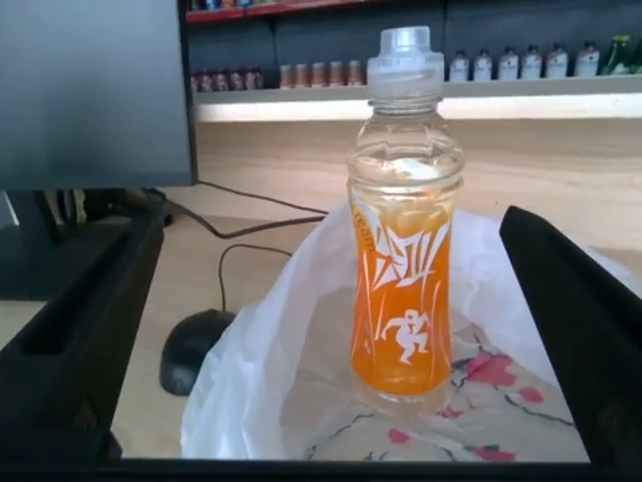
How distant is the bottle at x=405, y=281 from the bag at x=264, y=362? approx. 9.0 cm
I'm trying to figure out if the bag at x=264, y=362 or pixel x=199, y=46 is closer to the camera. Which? the bag at x=264, y=362
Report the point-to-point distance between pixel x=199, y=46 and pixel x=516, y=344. approx. 200.1 cm
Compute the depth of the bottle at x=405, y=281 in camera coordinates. approx. 25.1 cm
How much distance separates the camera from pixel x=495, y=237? approx. 36.1 cm
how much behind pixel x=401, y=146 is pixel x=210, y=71 approx. 156.4 cm
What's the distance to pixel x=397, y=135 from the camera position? approx. 23.0 cm
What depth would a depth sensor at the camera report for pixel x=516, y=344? approx. 32.7 cm
